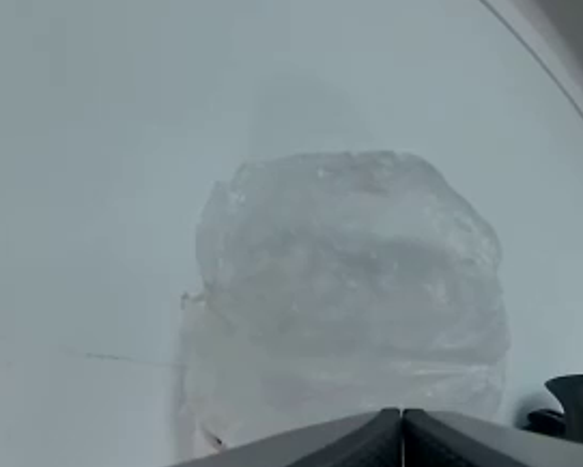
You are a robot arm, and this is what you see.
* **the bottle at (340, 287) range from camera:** 14.7 centimeters
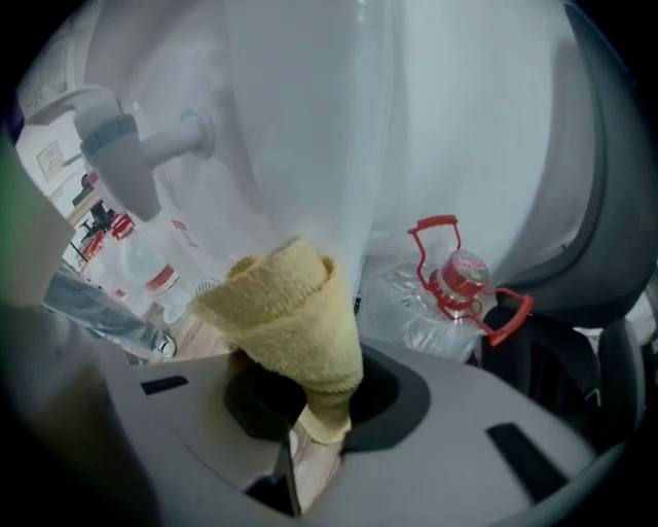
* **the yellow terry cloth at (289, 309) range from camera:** 5.9 centimeters
